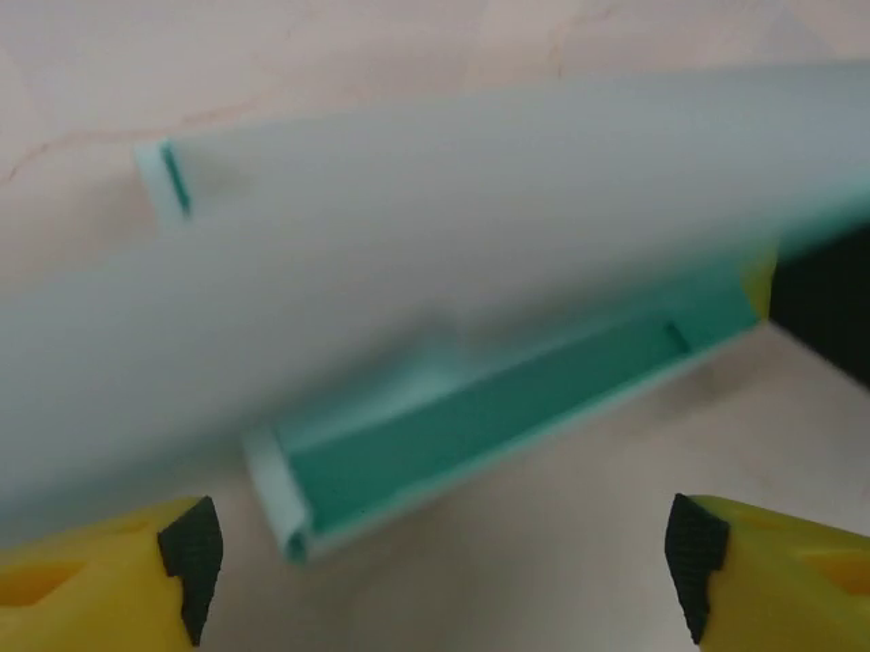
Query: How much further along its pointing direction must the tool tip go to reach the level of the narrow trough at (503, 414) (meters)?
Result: About 0.063 m along the axis.
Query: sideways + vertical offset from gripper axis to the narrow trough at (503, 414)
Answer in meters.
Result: Move the gripper 0.018 m to the right and 0.021 m down.
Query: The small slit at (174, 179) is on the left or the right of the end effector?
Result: For the small slit at (174, 179), it's left.
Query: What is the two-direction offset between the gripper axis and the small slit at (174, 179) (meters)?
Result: In the gripper frame, pointing the fingers straight at the small slit at (174, 179) calls for a shift of 0.089 m to the left and 0.039 m up.
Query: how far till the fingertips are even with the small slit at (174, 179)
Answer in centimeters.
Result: 10.9 cm forward.
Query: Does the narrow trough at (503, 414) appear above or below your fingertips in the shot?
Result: The narrow trough at (503, 414) appears above the fingertips in the shot.
